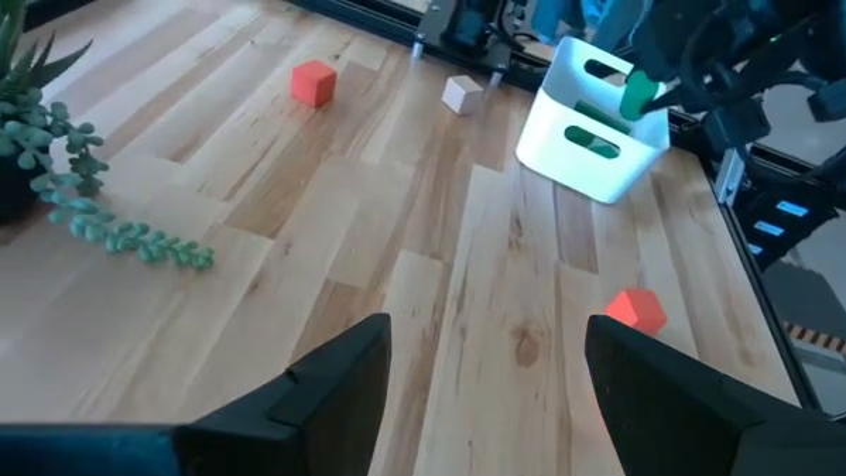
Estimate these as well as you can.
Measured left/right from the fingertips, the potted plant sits 9.8 inches left.
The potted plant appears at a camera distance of 10.2 inches.
